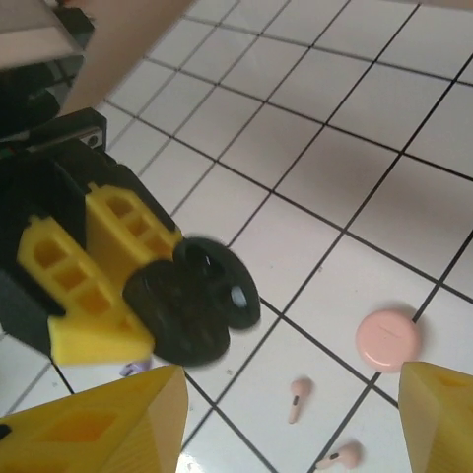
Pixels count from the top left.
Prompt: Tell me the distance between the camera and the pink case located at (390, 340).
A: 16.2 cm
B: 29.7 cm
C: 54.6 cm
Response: B

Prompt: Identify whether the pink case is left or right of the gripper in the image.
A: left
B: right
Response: B

